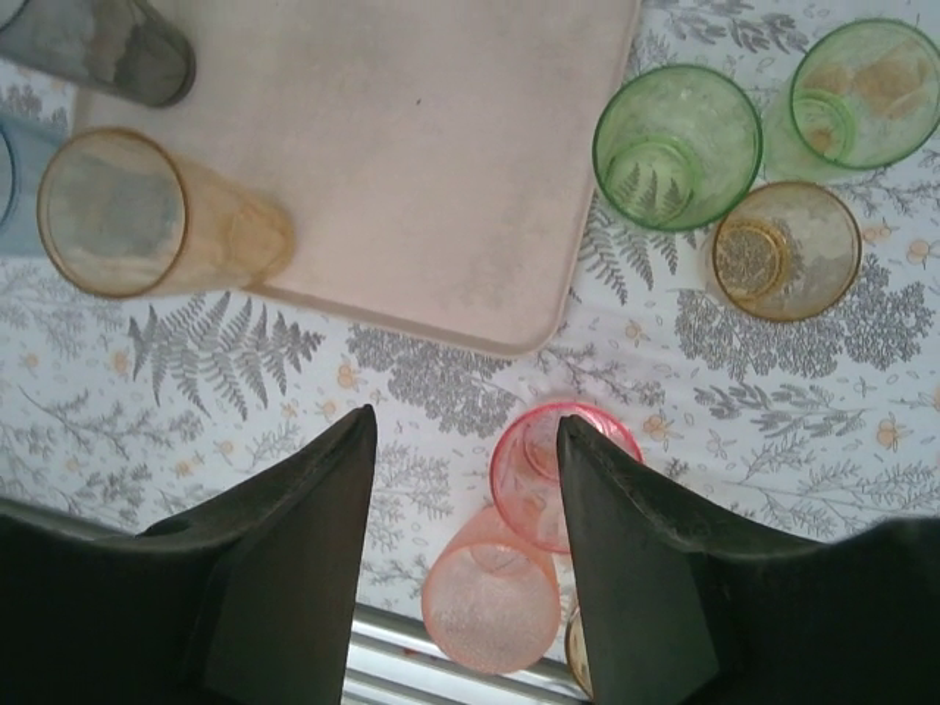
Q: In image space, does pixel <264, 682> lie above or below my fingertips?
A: Below.
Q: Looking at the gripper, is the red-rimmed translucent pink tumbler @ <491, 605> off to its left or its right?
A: Right.
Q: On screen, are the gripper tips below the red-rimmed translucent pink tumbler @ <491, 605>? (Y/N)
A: N.
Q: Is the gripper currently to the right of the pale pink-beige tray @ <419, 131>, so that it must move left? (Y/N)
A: Y.
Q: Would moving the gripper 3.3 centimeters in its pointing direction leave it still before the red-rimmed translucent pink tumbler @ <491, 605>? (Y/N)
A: N.
